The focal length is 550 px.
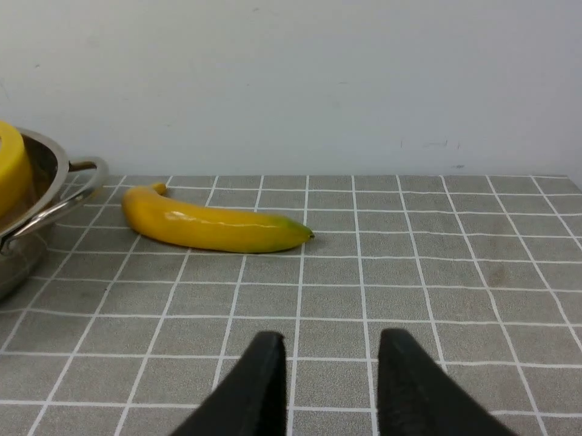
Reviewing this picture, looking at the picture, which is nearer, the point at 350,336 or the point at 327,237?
the point at 350,336

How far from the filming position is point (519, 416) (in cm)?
31.9

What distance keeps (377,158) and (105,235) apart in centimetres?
29.0

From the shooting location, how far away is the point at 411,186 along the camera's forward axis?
57.9 cm

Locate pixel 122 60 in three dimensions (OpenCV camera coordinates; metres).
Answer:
(-0.164, -0.154, 0.551)

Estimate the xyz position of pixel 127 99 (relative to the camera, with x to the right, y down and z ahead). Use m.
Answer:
(-0.166, -0.121, 0.573)

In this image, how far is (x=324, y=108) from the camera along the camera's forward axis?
1.872 ft

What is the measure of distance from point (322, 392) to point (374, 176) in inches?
12.37

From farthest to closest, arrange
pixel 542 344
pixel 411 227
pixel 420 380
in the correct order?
pixel 411 227 > pixel 542 344 > pixel 420 380

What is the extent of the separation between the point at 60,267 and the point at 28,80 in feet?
0.728

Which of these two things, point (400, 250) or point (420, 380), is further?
point (400, 250)

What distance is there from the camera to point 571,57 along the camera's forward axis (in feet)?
1.744

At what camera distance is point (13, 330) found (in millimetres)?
391

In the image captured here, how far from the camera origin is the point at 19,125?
0.592 m

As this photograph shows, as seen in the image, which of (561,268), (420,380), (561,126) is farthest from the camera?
(561,126)

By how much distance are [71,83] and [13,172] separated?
0.192 m

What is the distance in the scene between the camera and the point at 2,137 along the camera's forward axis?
0.445m

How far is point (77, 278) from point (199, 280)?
96 mm

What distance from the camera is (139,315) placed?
0.403m

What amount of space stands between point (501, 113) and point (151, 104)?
362 mm

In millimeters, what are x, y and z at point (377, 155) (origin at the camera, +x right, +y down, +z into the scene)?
(94, -69, 598)

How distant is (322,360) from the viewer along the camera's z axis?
360 mm
